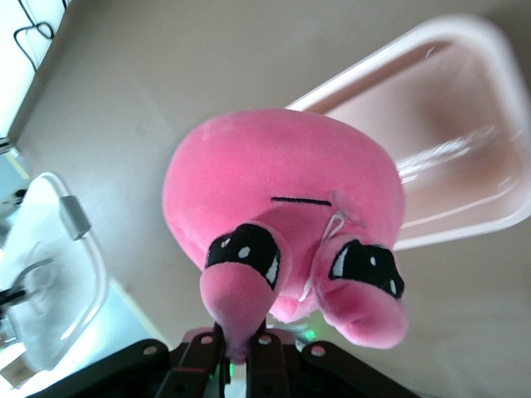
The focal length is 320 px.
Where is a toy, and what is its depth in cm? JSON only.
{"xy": [283, 201], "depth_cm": 17.3}
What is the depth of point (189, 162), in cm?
19.5
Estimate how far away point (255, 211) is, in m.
0.173
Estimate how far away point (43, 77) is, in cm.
86.7
